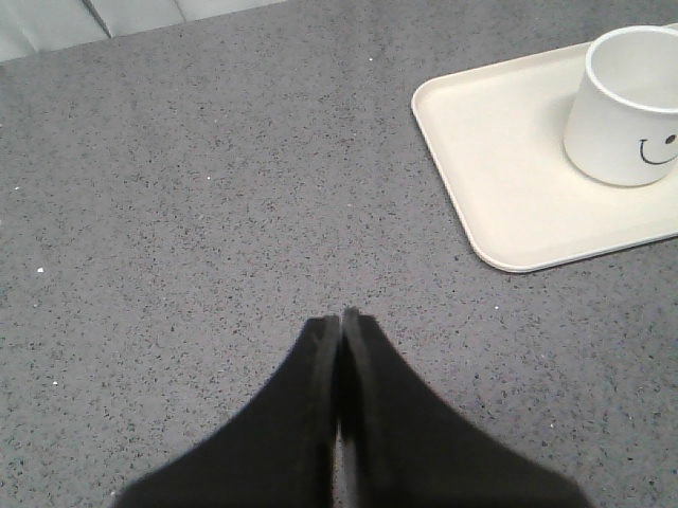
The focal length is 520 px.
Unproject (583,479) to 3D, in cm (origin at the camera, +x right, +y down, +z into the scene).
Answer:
(14.3, 14.7, 30.8)

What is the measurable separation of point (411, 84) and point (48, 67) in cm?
41.7

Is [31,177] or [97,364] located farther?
[31,177]

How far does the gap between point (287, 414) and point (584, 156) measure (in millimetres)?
403

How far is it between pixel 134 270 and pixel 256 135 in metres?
0.170

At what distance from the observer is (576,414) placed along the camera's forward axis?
0.329 metres

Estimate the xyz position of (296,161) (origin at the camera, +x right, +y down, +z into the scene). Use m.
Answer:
(-0.040, -0.064, 0.479)

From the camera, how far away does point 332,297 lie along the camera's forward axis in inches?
15.53

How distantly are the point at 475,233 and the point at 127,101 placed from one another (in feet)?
1.272

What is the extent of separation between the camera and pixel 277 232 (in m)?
0.435

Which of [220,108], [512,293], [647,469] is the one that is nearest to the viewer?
[647,469]

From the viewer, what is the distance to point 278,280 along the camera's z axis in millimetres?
408

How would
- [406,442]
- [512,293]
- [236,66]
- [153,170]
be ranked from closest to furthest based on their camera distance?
1. [406,442]
2. [512,293]
3. [153,170]
4. [236,66]

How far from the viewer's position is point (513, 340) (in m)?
0.360

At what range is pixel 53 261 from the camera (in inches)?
17.49

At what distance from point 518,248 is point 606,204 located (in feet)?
0.264

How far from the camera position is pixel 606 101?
0.361 meters

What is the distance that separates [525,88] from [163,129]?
0.355m

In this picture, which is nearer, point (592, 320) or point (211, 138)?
point (592, 320)

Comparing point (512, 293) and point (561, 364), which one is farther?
point (512, 293)

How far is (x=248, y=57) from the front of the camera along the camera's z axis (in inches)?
22.66

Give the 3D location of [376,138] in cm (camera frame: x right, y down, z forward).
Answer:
(3.4, -8.6, 48.5)

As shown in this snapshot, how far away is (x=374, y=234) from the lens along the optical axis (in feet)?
1.389
